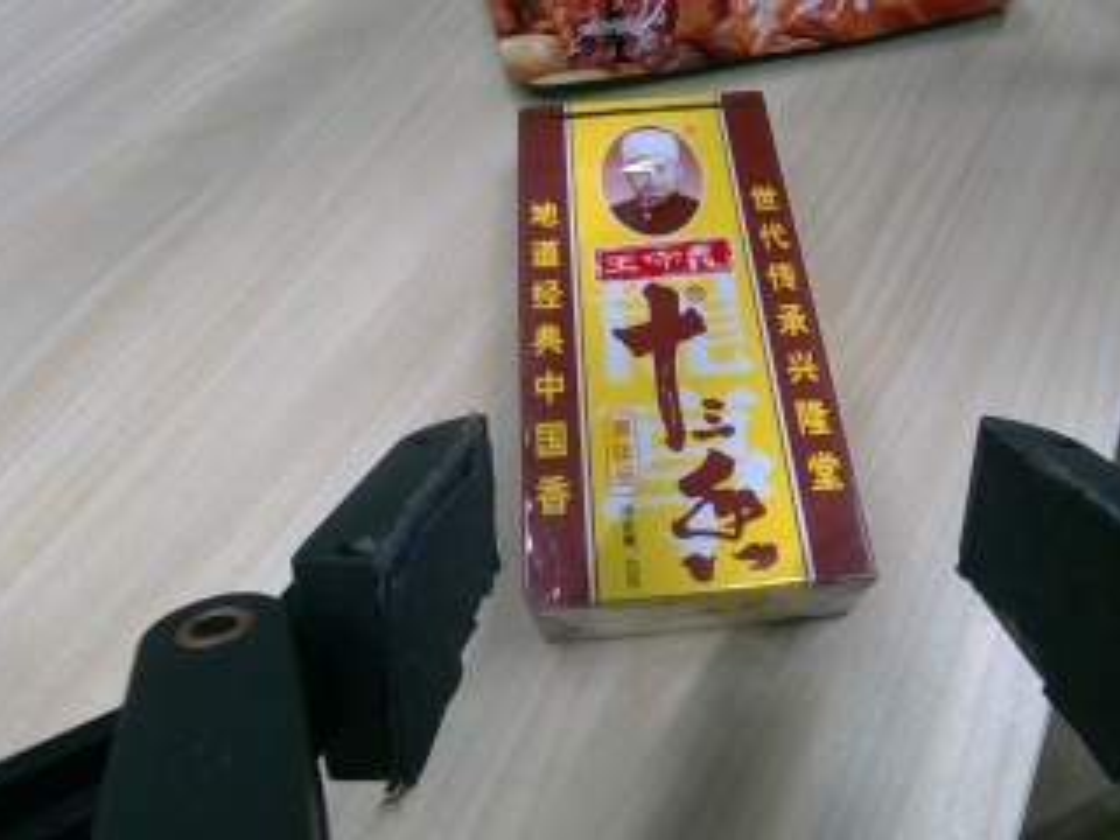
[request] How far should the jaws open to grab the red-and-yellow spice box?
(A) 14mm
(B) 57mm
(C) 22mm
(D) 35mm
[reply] (B) 57mm
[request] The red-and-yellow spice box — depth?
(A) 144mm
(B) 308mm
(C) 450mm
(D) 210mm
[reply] (A) 144mm
